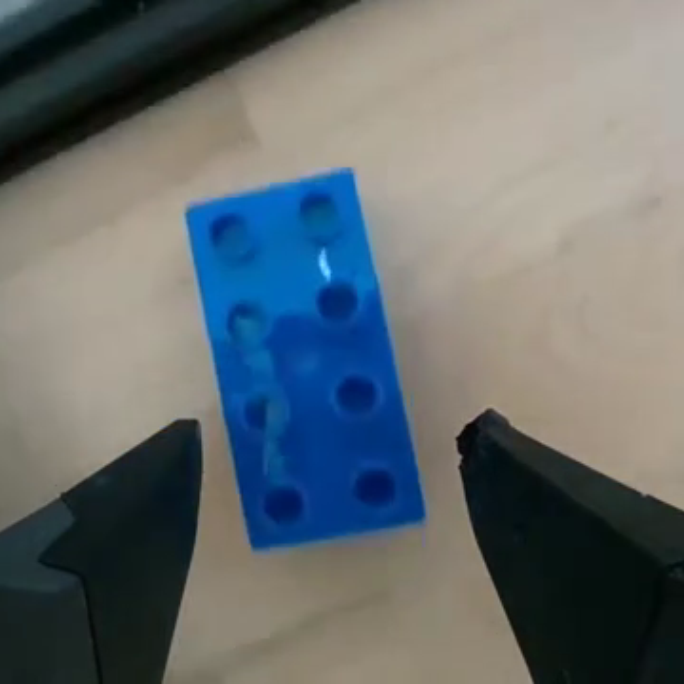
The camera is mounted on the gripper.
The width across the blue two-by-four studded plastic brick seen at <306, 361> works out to 3 cm.
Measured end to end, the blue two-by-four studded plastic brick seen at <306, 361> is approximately 6 cm.
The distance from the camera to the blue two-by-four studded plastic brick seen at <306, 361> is 11 cm.
